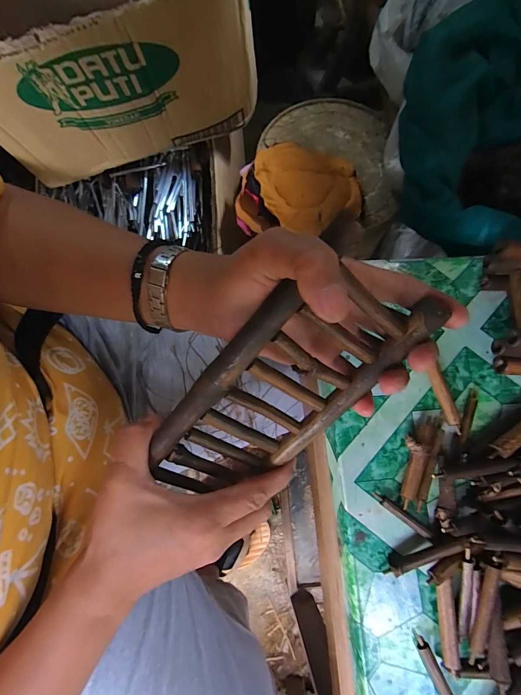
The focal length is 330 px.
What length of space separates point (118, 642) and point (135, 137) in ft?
1.992

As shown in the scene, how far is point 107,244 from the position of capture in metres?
0.238

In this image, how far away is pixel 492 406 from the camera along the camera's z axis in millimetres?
303

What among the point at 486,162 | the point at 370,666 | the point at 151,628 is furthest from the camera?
the point at 486,162

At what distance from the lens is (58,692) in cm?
19.2

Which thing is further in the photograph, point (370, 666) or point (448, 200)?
point (448, 200)

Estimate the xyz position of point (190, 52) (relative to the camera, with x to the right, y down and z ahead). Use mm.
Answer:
(-79, -330, 387)

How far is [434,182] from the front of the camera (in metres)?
0.347

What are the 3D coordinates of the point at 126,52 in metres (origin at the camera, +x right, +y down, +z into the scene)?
(-0.143, -0.314, 0.366)

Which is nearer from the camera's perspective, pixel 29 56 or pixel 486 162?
pixel 29 56

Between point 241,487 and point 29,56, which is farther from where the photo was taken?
point 29,56

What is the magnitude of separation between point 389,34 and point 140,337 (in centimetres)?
55.1

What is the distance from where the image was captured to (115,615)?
206 millimetres

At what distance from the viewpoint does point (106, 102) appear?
16.61 inches

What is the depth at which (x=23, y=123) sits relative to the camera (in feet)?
1.391

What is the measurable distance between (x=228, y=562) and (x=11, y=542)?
2.250 feet

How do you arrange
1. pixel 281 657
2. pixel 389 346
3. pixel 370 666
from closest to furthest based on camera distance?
pixel 389 346 < pixel 370 666 < pixel 281 657

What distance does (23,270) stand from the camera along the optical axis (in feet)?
0.791

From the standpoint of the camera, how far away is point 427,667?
0.823ft

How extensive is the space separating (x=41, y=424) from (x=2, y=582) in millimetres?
102

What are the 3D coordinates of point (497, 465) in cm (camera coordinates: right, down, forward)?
(19.2, 9.7, 27.2)

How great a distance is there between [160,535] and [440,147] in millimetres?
417

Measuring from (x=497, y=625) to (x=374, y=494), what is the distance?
0.121m
